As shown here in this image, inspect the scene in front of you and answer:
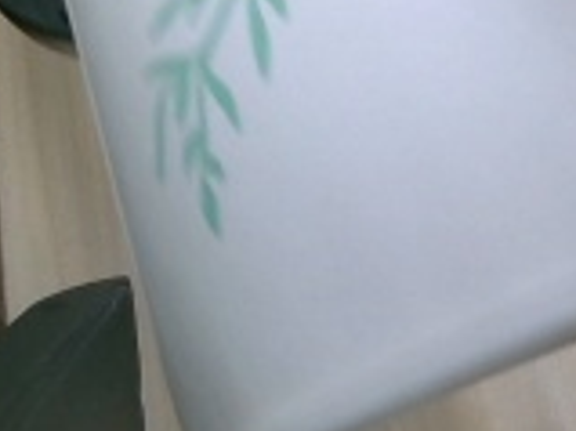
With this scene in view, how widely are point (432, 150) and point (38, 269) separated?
171 millimetres

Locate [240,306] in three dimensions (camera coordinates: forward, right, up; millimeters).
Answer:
(54, -3, -6)

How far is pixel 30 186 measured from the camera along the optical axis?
216mm

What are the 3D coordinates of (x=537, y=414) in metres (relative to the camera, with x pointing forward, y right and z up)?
(0.165, 0.054, -0.043)

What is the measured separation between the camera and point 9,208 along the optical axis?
8.43 inches

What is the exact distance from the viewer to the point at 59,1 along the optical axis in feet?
0.263

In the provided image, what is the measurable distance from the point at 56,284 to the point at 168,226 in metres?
0.151

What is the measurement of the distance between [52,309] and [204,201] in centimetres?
5.1

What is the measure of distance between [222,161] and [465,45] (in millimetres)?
19

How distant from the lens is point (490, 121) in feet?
0.169

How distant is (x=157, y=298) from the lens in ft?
0.204

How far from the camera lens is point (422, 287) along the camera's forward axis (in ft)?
0.157

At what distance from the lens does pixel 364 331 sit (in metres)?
0.048

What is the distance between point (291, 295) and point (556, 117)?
0.021m

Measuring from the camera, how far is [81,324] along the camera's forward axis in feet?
0.313

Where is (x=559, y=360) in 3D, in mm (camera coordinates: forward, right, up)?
(169, 61, -32)

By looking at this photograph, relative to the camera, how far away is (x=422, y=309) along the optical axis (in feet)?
0.155
